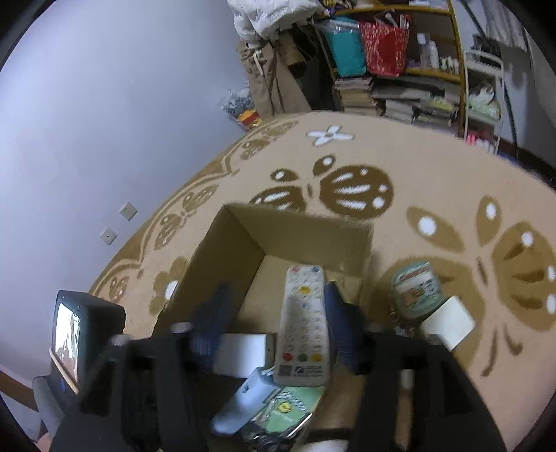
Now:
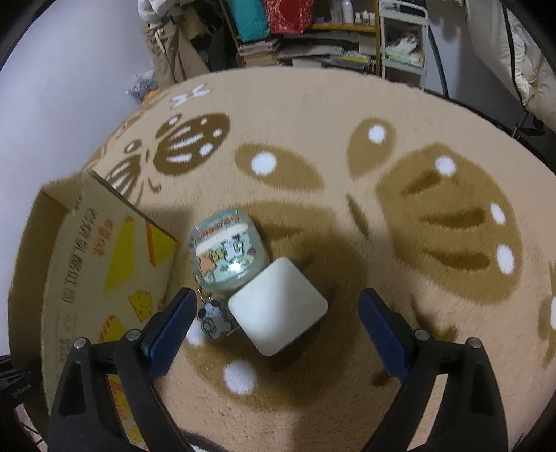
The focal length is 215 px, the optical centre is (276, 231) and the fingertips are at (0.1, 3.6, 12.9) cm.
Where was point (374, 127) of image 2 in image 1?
[489, 204]
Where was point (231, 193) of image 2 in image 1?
[409, 246]
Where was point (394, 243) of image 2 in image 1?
[499, 291]
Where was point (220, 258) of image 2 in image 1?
[420, 295]
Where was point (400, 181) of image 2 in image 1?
[504, 249]
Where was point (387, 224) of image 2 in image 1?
[496, 278]
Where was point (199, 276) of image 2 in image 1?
[403, 306]
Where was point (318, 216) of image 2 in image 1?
[463, 270]
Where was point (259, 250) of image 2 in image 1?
[441, 291]
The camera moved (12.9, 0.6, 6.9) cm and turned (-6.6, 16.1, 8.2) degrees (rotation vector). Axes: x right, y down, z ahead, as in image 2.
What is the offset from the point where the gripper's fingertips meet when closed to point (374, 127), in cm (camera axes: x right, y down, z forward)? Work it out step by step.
Match in image 1: (489, 204)
Lens distortion: too large to triangulate
Depth ≈ 18.9 cm
Right of the camera ≈ 10.3 cm
Down from the camera ≈ -10.9 cm
Offset = (right, down, depth) - fingertips = (10.3, -10.9, 18.9) - (0.1, 3.6, 12.9) = (10.2, -14.5, 6.0) cm
Between the fingers? no
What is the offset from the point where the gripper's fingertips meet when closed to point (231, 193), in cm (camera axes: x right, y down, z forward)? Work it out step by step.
Match in image 1: (409, 246)
Lens distortion: too large to triangulate
Depth ≈ 18.5 cm
Right of the camera = (x - centre x) · depth / focal length = (231 - 276) · 18.5 / 215 = -3.9 cm
Down from the camera = (y - centre y) · depth / focal length = (193 - 231) · 18.5 / 215 = -3.3 cm
Offset = (right, down, depth) - fingertips = (-3.9, -3.3, 18.5) - (0.1, 3.6, 12.9) = (-4.0, -6.9, 5.6) cm
Between the fingers? no
